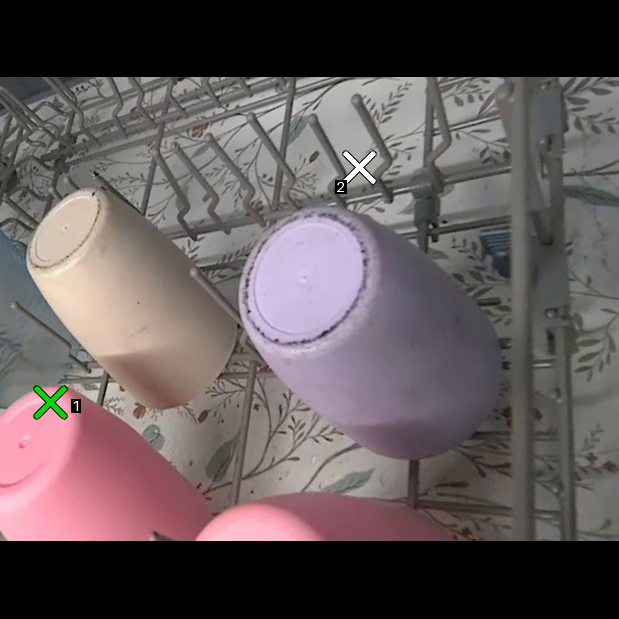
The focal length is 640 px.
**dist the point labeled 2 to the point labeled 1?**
Just about 9.9 inches.

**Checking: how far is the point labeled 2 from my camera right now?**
The point labeled 2 sits about 17.0 inches away.

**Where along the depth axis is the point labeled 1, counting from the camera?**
About 10.3 inches.

